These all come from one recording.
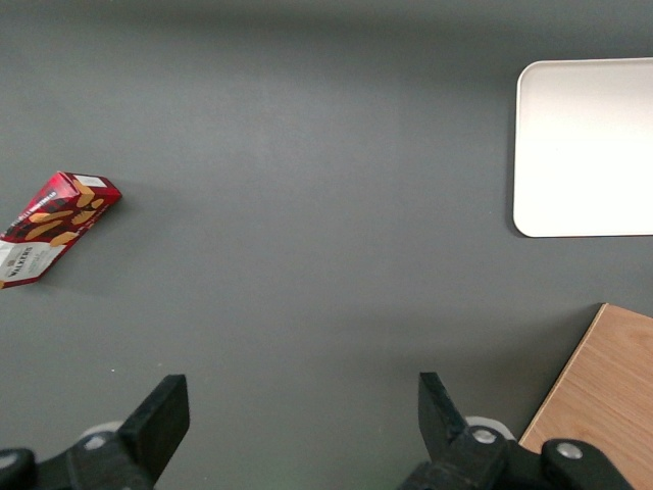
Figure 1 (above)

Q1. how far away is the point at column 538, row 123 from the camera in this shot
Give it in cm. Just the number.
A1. 60.7

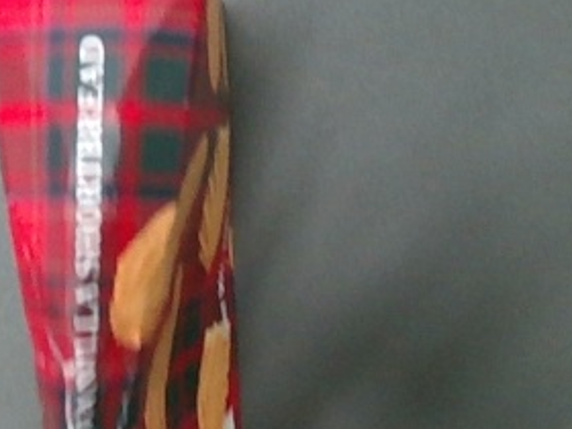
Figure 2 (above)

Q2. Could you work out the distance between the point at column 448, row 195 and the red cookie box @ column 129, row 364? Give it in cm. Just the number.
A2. 13.9

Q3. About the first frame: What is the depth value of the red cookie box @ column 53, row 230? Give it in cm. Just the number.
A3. 58.9

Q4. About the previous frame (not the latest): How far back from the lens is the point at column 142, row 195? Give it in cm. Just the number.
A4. 63.5

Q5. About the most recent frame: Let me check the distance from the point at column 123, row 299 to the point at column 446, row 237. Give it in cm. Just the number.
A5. 13.8

